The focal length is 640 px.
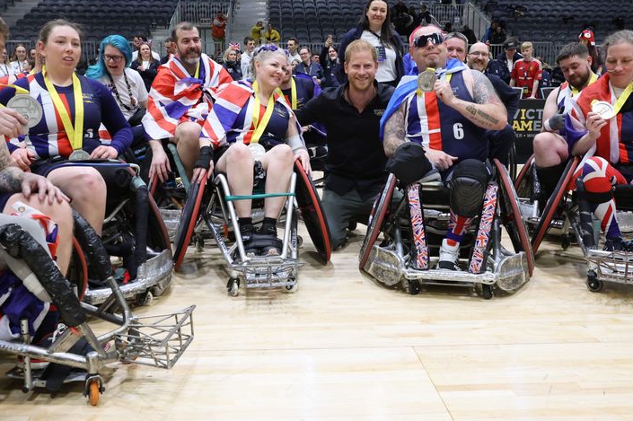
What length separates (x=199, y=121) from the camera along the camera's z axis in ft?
14.6

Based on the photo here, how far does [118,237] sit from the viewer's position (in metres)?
3.48

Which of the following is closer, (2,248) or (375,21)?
(2,248)

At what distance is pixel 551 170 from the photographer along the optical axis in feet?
13.9

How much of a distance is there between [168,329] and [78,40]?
1.65 meters

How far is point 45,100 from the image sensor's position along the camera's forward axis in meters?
3.35

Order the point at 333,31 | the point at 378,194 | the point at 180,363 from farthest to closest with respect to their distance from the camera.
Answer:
the point at 333,31, the point at 378,194, the point at 180,363

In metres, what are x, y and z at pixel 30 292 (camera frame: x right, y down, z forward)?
(-0.98, 0.28, 2.21)

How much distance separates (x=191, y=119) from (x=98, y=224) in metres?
1.54

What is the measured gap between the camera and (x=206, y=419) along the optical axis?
2.20m

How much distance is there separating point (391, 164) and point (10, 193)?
1932 millimetres

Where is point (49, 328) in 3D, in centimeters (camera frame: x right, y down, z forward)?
(-101, 44, 243)

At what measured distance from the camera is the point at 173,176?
4812 mm

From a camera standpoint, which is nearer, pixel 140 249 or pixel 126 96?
pixel 140 249

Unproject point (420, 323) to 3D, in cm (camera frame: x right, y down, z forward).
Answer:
(50, 55, 315)

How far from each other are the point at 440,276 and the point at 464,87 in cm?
114

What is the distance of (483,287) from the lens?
3.53 metres

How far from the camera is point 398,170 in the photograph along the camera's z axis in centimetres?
352

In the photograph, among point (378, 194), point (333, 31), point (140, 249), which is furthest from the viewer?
point (333, 31)

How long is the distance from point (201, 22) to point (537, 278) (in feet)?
43.7

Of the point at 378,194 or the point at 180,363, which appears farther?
the point at 378,194

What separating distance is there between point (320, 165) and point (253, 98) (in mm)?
3798

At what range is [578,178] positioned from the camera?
3704 millimetres
